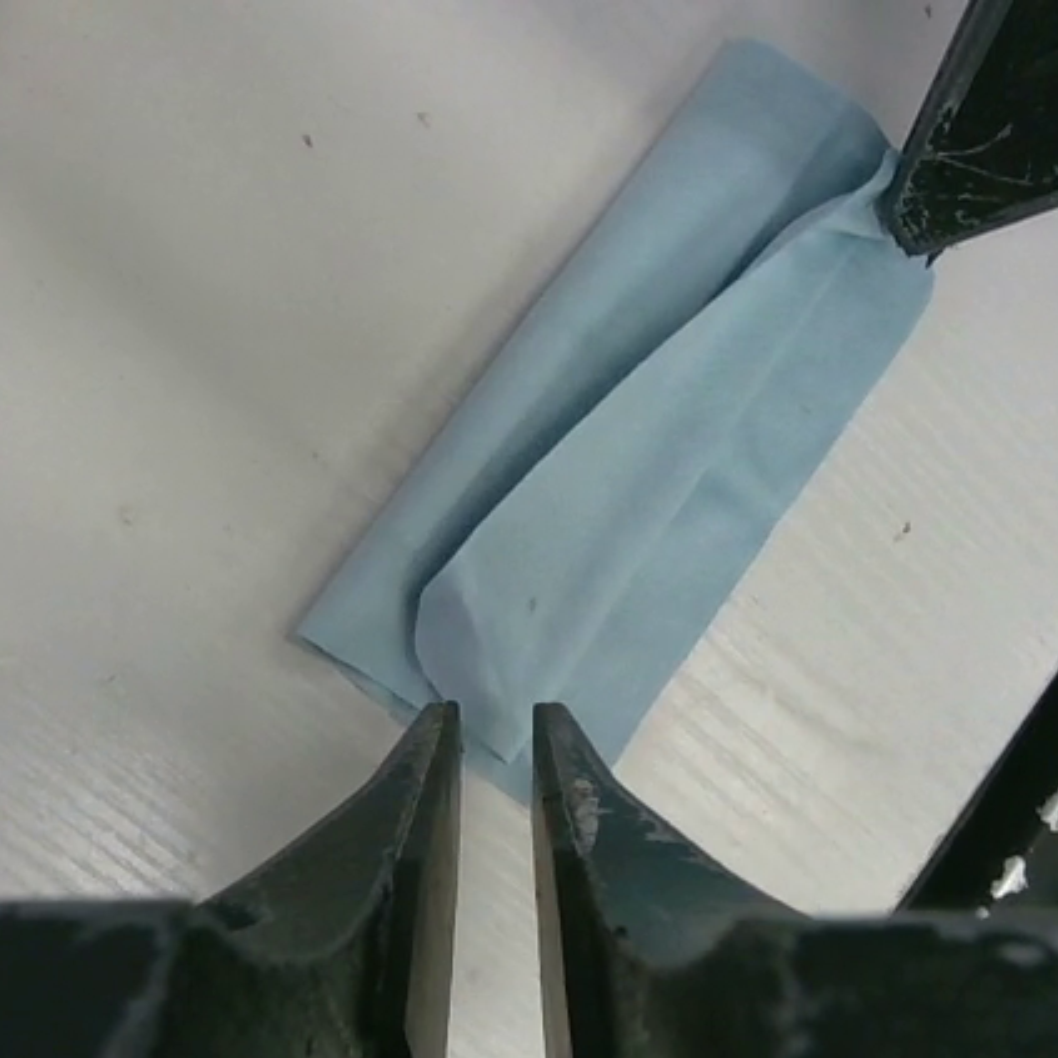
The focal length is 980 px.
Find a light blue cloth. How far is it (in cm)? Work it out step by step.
Pixel: (574, 531)
Endpoints: (518, 328), (779, 519)
Size in pixels = √((779 − 518)² + (519 − 328)²) = 323 px
Physical size ≈ 5.9 cm
Distance = focal length × physical size / size in pixels = 980 × 5.9 / 323 = 17.9 cm
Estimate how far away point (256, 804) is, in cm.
15.8
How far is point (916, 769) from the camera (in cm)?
18.6
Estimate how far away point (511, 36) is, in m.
0.174
